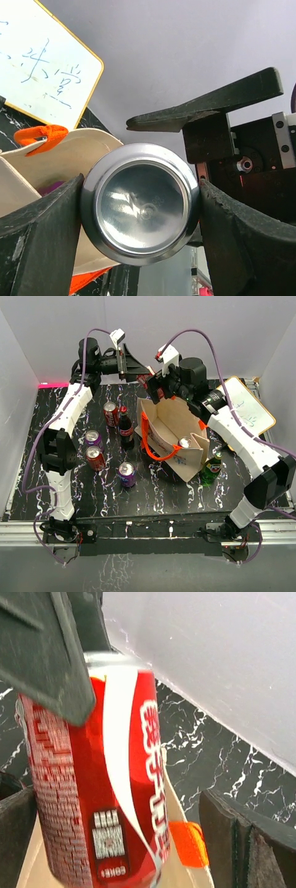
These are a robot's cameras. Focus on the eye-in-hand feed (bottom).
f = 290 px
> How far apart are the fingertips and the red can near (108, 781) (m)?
0.029
